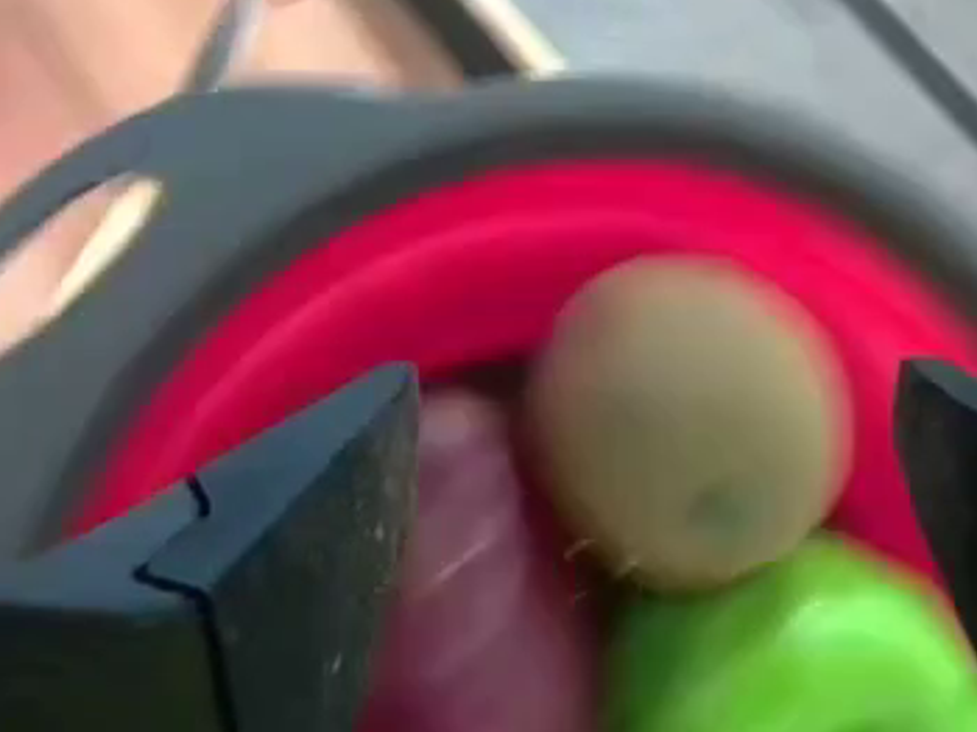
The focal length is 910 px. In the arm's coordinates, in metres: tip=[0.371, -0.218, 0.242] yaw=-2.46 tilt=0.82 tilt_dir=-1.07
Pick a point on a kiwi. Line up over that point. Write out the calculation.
Kiwi: at (688, 420)
Going straight down, the gripper lands at: (614, 470)
Offset right in the picture ≈ 0.011 m
Offset up in the picture ≈ 0.007 m
Picture right, in the arm's axes = (cos(yaw), sin(yaw)) = (cos(-2.46), sin(-2.46)) = (-0.777, -0.630)
Picture up, in the arm's axes = (-sin(yaw), cos(yaw)) = (0.630, -0.777)
Move = offset right × picture right + offset up × picture up = 0.011 × (-0.777, -0.630) + 0.007 × (0.630, -0.777) = (-0.004, -0.012) m
New position = tip + move = (0.371, -0.218) + (-0.004, -0.012) = (0.367, -0.230) m
Length of the move = √((-0.004)² + (-0.012)²) = 0.013 m
Already lined up (within 0.02 m)? 0.013 < 0.02, so yes
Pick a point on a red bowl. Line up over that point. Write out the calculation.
Red bowl: at (403, 289)
Going straight down, the gripper lands at: (614, 470)
Offset right in the picture ≈ -0.035 m
Offset up in the picture ≈ 0.033 m
Picture right, in the arm's axes = (cos(yaw), sin(yaw)) = (cos(-2.46), sin(-2.46)) = (-0.777, -0.630)
Picture up, in the arm's axes = (-sin(yaw), cos(yaw)) = (0.630, -0.777)
Move = offset right × picture right + offset up × picture up = -0.035 × (-0.777, -0.630) + 0.033 × (0.630, -0.777) = (0.048, -0.004) m
New position = tip + move = (0.371, -0.218) + (0.048, -0.004) = (0.419, -0.222) m
Length of the move = √(0.048² + (-0.004)²) = 0.048 m
Already lined up (within 0.02 m)? 0.048 ≥ 0.02, so no
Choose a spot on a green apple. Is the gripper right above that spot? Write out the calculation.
Green apple: at (808, 666)
Going straight down, the gripper lands at: (614, 470)
Offset right in the picture ≈ 0.034 m
Offset up in the picture ≈ -0.028 m
Picture right, in the arm's axes = (cos(yaw), sin(yaw)) = (cos(-2.46), sin(-2.46)) = (-0.777, -0.630)
Picture up, in the arm's axes = (-sin(yaw), cos(yaw)) = (0.630, -0.777)
Move = offset right × picture right + offset up × picture up = 0.034 × (-0.777, -0.630) + (-0.028) × (0.630, -0.777) = (-0.044, 0.000) m
New position = tip + move = (0.371, -0.218) + (-0.044, 0.000) = (0.327, -0.218) m
Length of the move = √((-0.044)² + 0.000²) = 0.044 m
Lined up (within 0.02 m)? 0.044 ≥ 0.02, so no
